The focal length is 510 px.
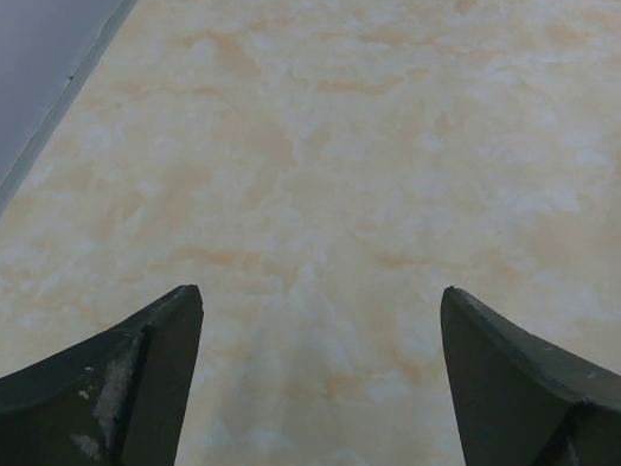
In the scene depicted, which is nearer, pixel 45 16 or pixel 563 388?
pixel 563 388

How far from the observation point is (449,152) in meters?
0.309

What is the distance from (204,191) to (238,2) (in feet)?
0.608

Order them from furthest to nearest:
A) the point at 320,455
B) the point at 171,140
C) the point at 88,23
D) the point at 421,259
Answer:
the point at 88,23, the point at 171,140, the point at 421,259, the point at 320,455

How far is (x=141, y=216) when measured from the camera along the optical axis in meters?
0.308

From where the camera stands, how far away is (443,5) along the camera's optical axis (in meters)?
0.381

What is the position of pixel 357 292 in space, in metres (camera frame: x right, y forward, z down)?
(0.024, 0.267, 0.031)

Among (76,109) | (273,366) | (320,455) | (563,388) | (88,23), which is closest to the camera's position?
(563,388)

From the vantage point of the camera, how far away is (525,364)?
8.9 centimetres

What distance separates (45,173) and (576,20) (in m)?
0.378

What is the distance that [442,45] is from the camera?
358 millimetres

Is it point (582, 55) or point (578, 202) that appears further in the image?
point (582, 55)

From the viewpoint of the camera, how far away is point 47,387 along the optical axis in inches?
3.00

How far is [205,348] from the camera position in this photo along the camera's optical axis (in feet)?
0.855

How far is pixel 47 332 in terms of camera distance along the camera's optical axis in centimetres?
27.4

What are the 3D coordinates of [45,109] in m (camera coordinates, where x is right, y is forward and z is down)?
(-0.213, 0.413, -0.099)

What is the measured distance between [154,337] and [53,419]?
0.124 feet

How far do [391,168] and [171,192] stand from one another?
135 mm

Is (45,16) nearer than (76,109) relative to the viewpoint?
No

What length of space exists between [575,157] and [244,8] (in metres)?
0.268

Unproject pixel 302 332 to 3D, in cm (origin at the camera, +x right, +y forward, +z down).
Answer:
(-0.4, 25.9, 5.0)

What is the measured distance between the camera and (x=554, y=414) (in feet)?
0.240

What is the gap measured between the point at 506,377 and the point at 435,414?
0.153 meters
